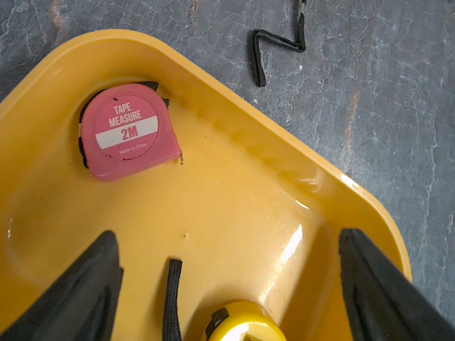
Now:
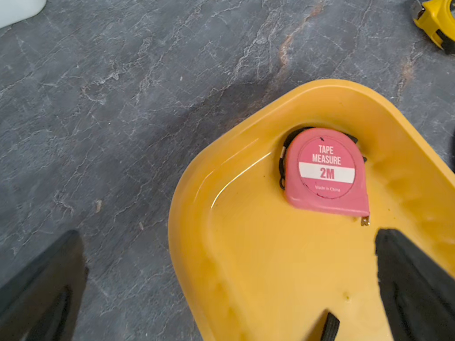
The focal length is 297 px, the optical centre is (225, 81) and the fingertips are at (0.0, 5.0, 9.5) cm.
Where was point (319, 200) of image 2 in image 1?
[128, 164]
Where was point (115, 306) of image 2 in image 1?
out of view
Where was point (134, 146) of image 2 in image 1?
out of view
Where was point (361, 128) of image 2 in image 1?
[152, 71]
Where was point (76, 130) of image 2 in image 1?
out of view
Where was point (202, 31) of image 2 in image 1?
out of view
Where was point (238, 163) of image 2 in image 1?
[29, 166]
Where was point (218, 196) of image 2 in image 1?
[13, 218]
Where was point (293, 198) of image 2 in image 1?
[100, 175]
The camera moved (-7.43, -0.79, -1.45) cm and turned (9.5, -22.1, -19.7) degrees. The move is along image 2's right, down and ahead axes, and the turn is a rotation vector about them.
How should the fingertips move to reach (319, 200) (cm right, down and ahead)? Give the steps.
Same point in image 1: (128, 164)
Lens distortion: small
With the camera's turn undone = (128, 164) rotated by (-9.5, 22.1, 19.7) degrees = (212, 194)
Parallax in x = 212 - 319 = -107 px
Pixels from centre = 212 - 225 = -13 px
Depth = (focal length * move right - pixels from centre * move ahead) / parallax = (297 * (-7.43) - (-13) * (-1.45)) / (-107) = (-2206.71 - 18.85) / (-107) = -2225.56 / (-107) = 20.8 cm
Right of the camera ~ 6.6 cm
Down from the camera ~ 7.8 cm
Offset = (right, down, depth) - fingertips = (6.6, 7.8, 20.8) - (0.0, 5.0, 9.5) = (6.6, 2.8, 11.3) cm
Would the fingertips close on that exact spot? no
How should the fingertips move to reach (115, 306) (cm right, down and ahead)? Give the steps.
Same point in image 1: out of view, so can't triangulate
Estimated depth ~ 21.4 cm
Right of the camera ~ -8.0 cm
Down from the camera ~ 15.2 cm
Offset = (right, down, depth) - fingertips = (-8.0, 15.2, 21.4) - (0.0, 5.0, 9.5) = (-8.0, 10.2, 11.9) cm
Would the fingertips close on that exact spot? no
